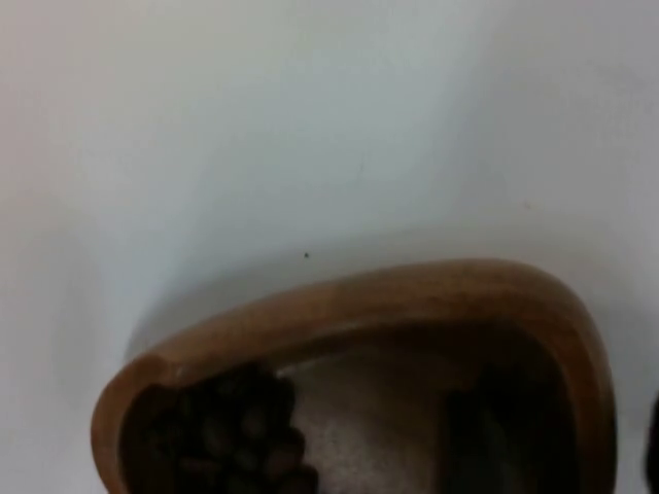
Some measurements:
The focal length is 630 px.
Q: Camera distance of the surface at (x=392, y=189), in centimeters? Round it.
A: 13
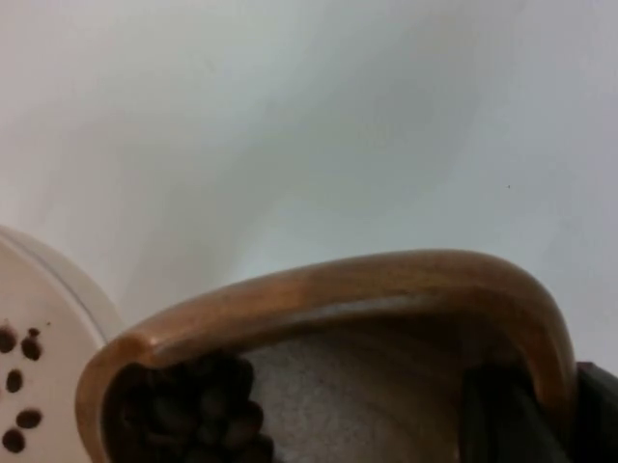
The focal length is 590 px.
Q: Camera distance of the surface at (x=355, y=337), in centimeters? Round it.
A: 13
